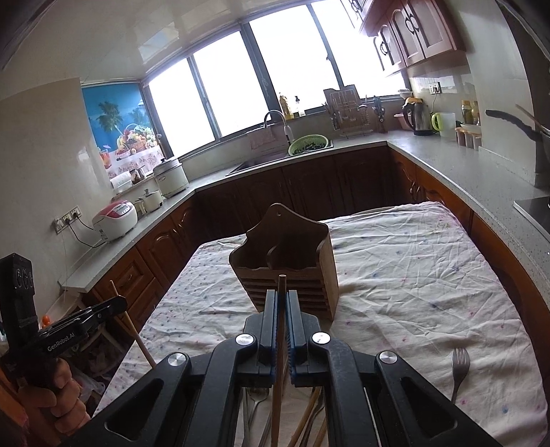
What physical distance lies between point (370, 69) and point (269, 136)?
1.18m

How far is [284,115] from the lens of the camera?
174.0cm

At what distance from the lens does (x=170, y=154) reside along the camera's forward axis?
2312 millimetres

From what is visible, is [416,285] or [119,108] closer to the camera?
[416,285]

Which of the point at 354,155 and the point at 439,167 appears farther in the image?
the point at 354,155

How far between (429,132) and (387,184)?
482 millimetres

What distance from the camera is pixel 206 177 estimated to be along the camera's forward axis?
194.3 centimetres

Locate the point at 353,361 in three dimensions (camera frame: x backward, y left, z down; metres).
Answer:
(-0.058, -0.026, 0.045)

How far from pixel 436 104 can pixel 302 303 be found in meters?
1.75

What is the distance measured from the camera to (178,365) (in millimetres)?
56

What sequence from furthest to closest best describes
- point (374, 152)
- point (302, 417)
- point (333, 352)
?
point (374, 152) > point (302, 417) > point (333, 352)

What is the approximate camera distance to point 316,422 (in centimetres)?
18.2

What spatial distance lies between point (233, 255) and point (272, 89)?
1.99 m

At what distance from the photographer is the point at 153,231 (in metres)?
1.20

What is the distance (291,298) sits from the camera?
0.353 ft

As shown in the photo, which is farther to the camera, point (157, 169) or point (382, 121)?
point (157, 169)

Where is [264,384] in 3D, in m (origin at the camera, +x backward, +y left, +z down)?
(-0.060, 0.004, 0.054)

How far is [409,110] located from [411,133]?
7.47 inches

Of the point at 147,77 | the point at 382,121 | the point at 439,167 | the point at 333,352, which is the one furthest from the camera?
the point at 147,77

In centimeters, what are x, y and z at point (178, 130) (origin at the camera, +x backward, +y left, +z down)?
(-219.7, 109.7, -108.2)

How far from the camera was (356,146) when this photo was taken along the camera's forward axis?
4.062 ft

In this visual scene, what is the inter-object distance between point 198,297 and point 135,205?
1.31 metres

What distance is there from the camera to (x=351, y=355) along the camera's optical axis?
6.1cm
